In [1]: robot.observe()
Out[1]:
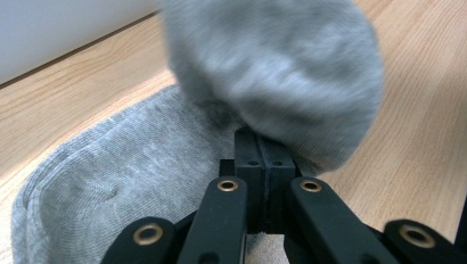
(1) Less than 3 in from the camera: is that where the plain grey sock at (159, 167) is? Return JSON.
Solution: {"result": false}
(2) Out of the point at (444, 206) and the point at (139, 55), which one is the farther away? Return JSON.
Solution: {"result": "point at (139, 55)"}
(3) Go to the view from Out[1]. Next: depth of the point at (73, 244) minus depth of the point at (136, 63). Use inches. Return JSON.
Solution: {"result_in": -2.4}
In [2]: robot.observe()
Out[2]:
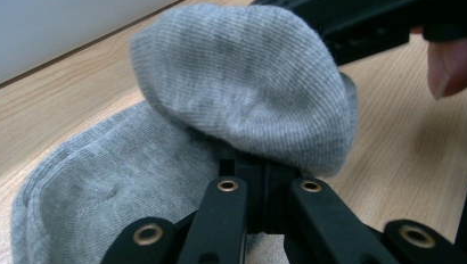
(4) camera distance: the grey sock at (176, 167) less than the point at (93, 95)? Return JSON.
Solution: {"result": true}
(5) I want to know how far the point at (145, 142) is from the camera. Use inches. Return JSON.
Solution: {"result_in": 3.8}
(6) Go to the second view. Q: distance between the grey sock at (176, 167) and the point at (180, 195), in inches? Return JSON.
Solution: {"result_in": 0.4}
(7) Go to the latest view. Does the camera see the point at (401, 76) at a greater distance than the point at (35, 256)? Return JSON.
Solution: {"result": true}
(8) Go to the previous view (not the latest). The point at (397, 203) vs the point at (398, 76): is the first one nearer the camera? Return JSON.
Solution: {"result": true}
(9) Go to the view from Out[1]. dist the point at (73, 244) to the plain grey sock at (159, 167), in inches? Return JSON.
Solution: {"result_in": 1.5}
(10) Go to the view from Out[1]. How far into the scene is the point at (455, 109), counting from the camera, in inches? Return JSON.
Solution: {"result_in": 6.1}
